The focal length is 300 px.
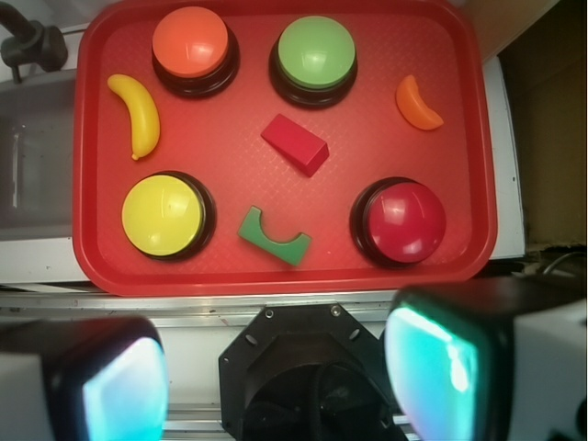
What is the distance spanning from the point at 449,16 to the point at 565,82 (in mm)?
134

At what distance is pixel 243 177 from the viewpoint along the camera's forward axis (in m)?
0.30

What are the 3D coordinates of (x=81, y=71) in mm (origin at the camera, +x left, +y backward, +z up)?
(207, -298, 161)

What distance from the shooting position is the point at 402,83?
30.1 centimetres

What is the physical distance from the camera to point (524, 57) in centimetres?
28.7

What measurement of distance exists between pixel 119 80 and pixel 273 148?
171 millimetres

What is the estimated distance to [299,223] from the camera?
11.94 inches

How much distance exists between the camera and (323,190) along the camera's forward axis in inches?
12.00

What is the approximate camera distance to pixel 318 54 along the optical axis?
27.6 centimetres

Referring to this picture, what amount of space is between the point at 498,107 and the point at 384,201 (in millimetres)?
182

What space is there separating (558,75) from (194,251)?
0.39 metres

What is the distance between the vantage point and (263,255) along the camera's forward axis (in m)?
0.30

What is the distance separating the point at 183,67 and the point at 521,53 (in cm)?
34.8

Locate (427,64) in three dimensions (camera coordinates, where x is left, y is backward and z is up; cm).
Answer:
(-15.8, -31.0, 17.0)

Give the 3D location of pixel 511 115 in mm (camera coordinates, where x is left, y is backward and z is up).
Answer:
(-255, -312, 121)

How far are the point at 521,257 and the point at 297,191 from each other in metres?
0.25

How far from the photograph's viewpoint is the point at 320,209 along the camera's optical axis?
304 mm

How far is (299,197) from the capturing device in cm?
30.5
